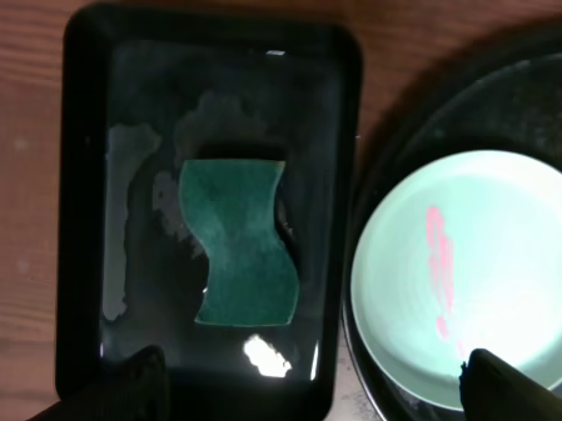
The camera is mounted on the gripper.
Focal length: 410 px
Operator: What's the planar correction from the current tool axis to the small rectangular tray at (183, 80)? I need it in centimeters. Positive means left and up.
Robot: 9.5, 3.8
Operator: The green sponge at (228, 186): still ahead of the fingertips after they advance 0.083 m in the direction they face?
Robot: Yes
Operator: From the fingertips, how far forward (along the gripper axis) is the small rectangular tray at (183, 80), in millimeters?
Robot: 236
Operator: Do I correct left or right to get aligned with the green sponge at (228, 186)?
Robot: left
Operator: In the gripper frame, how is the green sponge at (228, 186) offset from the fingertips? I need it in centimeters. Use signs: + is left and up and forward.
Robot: 5.7, -2.2, 18.0
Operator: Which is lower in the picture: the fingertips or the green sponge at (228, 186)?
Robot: The fingertips
